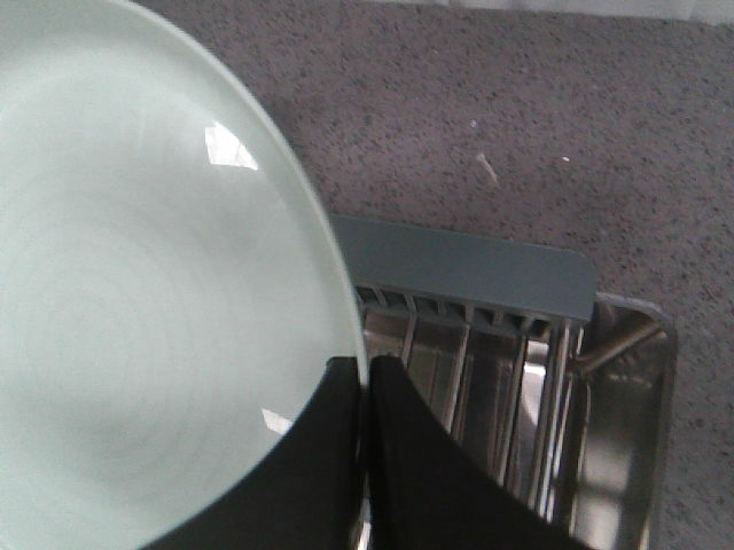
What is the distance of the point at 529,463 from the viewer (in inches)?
11.84

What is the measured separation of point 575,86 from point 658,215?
0.091 metres

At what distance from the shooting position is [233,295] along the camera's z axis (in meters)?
0.146

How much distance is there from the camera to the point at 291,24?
38.6 cm

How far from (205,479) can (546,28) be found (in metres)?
0.324

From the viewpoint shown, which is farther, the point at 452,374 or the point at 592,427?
the point at 452,374

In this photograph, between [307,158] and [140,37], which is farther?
[307,158]

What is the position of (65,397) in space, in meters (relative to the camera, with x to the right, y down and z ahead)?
(-0.086, 0.040, 0.166)

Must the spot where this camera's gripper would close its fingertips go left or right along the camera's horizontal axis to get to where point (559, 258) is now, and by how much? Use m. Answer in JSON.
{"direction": "right", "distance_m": 0.103}

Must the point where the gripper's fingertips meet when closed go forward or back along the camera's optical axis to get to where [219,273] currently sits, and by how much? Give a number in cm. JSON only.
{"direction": "forward", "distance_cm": 2.7}

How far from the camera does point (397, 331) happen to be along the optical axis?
1.127 ft

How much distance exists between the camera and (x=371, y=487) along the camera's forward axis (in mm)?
105

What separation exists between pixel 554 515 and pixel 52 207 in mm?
270

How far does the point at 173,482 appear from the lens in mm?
156

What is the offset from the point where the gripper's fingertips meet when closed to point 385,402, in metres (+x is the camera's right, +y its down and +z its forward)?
(0.004, -0.006, -0.025)

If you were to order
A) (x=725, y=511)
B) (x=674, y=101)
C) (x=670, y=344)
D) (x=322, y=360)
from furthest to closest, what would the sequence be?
(x=674, y=101)
(x=670, y=344)
(x=725, y=511)
(x=322, y=360)

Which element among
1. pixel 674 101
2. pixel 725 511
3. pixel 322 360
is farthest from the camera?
pixel 674 101

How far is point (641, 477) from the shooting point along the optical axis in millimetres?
268

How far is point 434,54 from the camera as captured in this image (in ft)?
1.180

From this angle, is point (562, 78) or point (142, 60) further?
point (562, 78)

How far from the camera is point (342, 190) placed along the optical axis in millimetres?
337

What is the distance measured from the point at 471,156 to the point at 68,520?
0.260m

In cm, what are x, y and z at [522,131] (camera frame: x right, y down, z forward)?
(9.3, -7.5, 33.1)

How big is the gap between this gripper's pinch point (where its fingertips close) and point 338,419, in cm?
3.1

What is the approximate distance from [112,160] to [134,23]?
38 millimetres

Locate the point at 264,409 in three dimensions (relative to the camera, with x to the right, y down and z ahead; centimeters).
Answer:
(-2.5, 3.8, 14.5)

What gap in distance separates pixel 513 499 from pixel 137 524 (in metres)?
0.127
